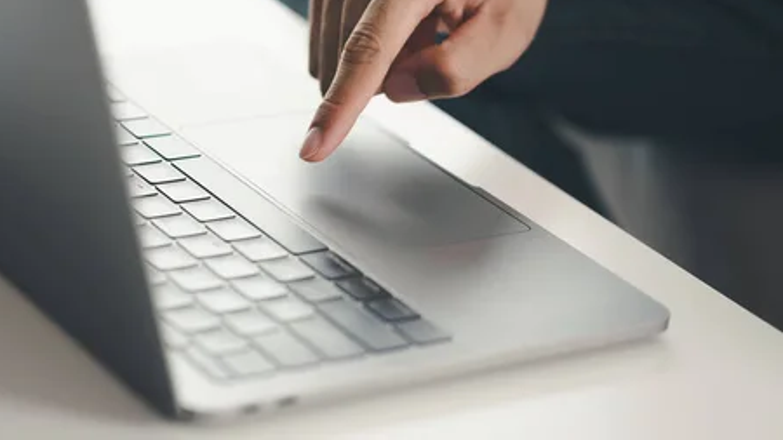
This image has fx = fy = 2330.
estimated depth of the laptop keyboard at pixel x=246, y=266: 102.4 cm
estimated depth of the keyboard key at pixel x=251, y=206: 109.6 cm
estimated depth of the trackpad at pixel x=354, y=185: 113.9 cm
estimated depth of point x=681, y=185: 167.4 cm
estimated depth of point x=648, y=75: 160.5 cm
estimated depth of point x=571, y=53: 159.6 cm
